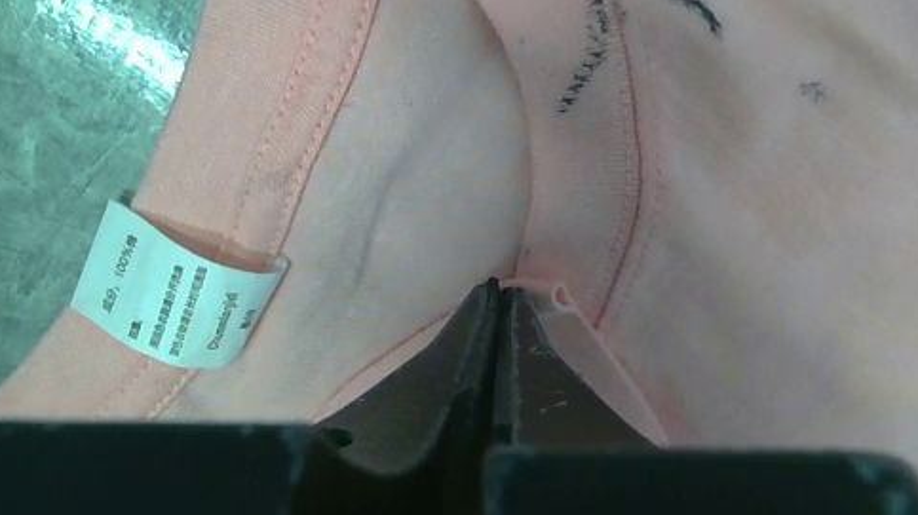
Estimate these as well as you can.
Compared with the fingertips, the white care tag sits off to the side by 0.059 m to the left.
With respect to the gripper tips, the lateral displacement of the pink cloth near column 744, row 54 is 0.045 m to the right.
The estimated depth of the pink cloth from the camera is 0.138 m.
